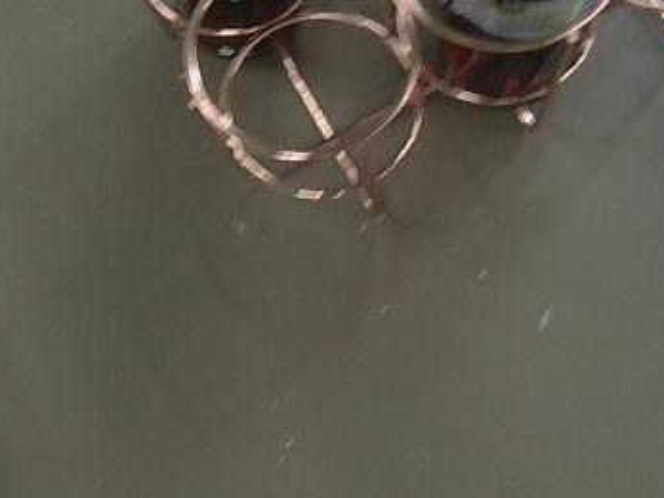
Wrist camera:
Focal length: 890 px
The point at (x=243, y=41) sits forty-four centimetres from the camera.
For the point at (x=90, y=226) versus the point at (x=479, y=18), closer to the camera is the point at (x=479, y=18).
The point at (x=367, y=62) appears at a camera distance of forty-four centimetres.
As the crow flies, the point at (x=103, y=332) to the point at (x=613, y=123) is twenty-seven centimetres.
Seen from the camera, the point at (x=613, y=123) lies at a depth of forty-three centimetres.
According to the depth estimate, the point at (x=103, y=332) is forty-three centimetres from the camera.
